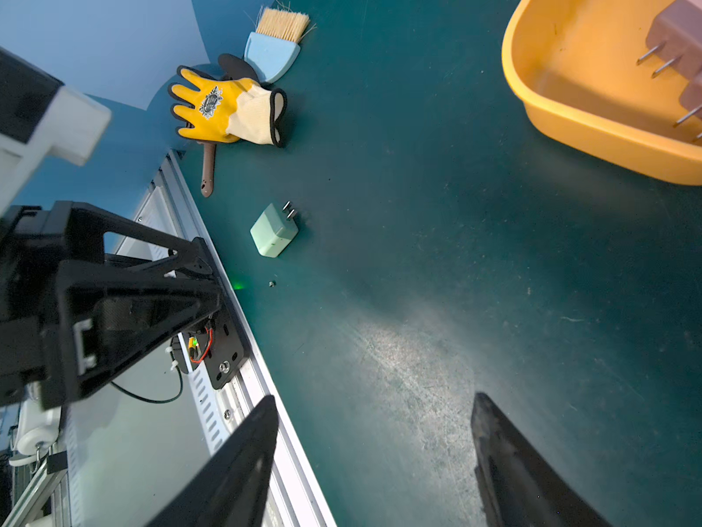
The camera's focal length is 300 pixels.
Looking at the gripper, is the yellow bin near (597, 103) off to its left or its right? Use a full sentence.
To reach the yellow bin near (597, 103), the hand has to go right.
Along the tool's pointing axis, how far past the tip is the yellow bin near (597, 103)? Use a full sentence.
Ignoring sideways offset, the yellow bin near (597, 103) is ahead of the fingertips along the gripper's axis by 0.176 meters.
